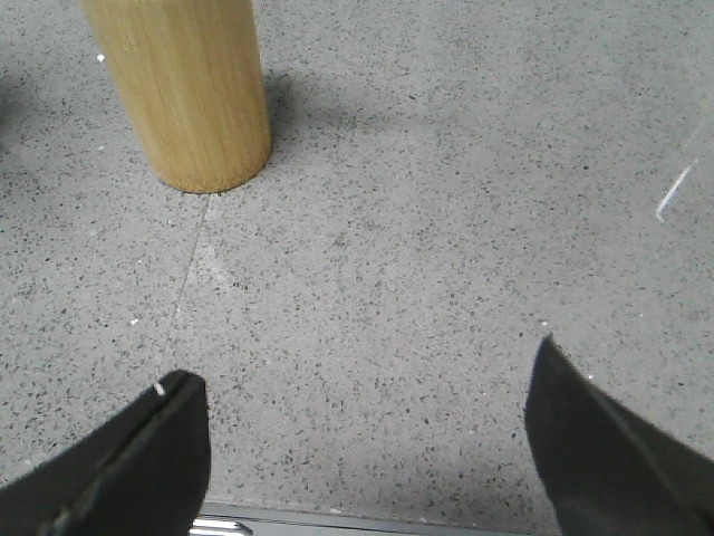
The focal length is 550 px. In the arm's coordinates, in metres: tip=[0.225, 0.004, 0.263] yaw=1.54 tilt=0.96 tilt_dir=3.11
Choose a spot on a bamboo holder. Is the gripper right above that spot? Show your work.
Bamboo holder: at (182, 56)
Going straight down, the gripper lands at: (372, 525)
Error right in the image ≈ -0.083 m
Error up in the image ≈ 0.187 m
Image right, in the arm's axes = (cos(yaw), sin(yaw)) = (cos(1.54), sin(1.54)) = (0.031, 1.000)
Image up, in the arm's axes = (-sin(yaw), cos(yaw)) = (-1.000, 0.031)
Move = error right * image right + error up * image up = -0.083 * (0.031, 1.000) + 0.187 * (-1.000, 0.031) = (-0.190, -0.077) m
Target = tip + move = (0.225, 0.004) + (-0.190, -0.077) = (0.035, -0.073) m
Distance to move = sqrt((-0.190)^2 + (-0.077)^2) = 0.205 m
Lined up (within 0.02 m)? 0.205 >= 0.02, so no
